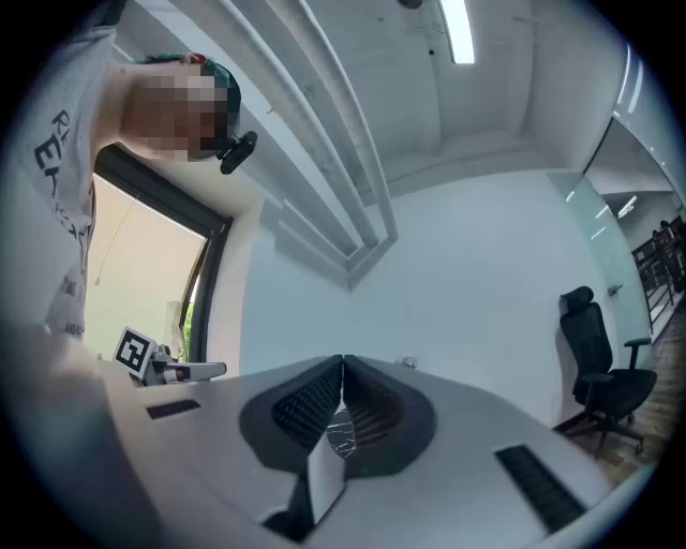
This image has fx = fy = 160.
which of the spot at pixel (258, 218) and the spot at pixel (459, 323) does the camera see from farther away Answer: the spot at pixel (459, 323)
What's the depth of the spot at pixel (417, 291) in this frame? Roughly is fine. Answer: 122 centimetres
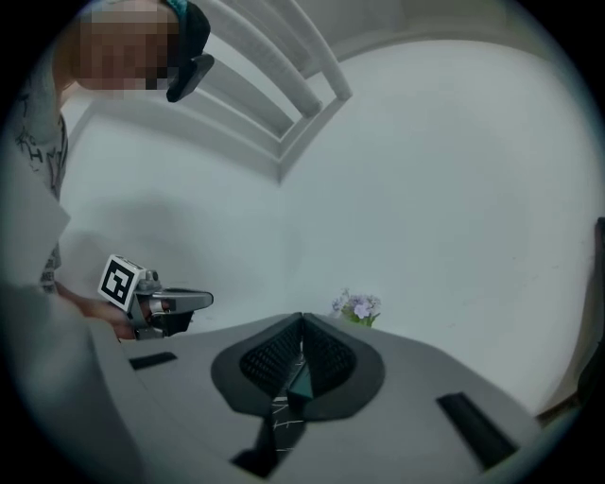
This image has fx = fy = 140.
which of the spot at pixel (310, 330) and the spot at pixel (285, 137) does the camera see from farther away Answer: the spot at pixel (285, 137)
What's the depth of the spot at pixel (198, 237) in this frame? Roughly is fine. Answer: 43 centimetres
